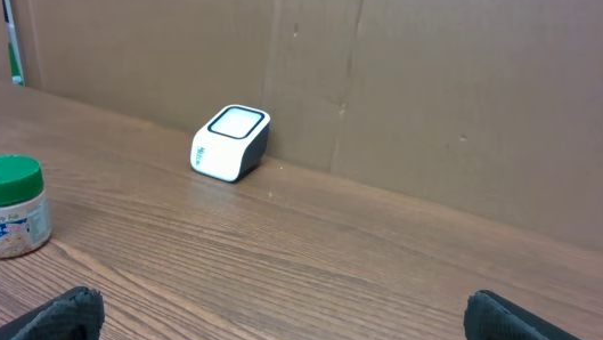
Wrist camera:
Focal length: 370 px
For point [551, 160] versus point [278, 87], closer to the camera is point [551, 160].
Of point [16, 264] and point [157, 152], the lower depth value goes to point [16, 264].
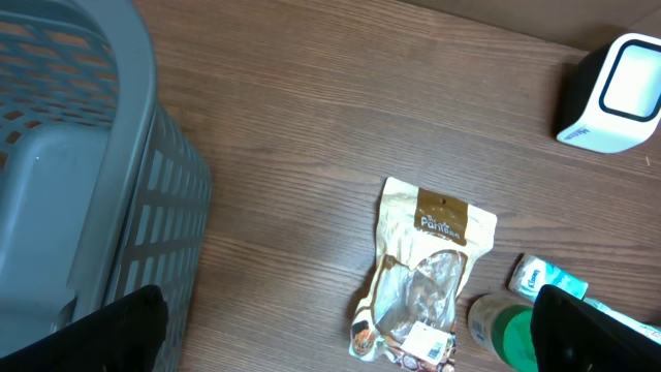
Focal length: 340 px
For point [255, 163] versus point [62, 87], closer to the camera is point [62, 87].
